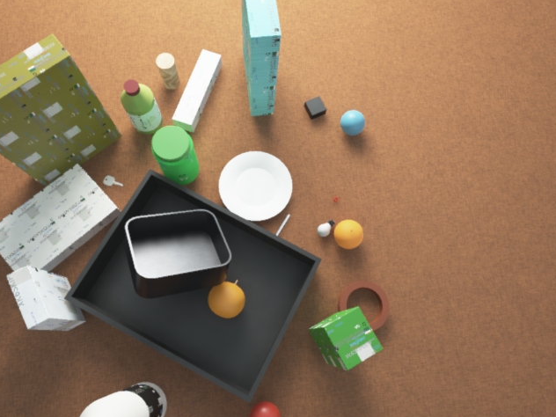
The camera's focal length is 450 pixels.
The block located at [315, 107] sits 104.4 centimeters from the camera.
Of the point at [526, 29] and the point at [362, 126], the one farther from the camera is the point at [526, 29].
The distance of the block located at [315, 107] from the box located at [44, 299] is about 68.5 centimeters.
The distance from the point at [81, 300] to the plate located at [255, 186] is 42.6 centimeters.
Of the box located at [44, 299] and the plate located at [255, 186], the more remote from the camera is the plate.
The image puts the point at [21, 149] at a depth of 82.3 centimeters.
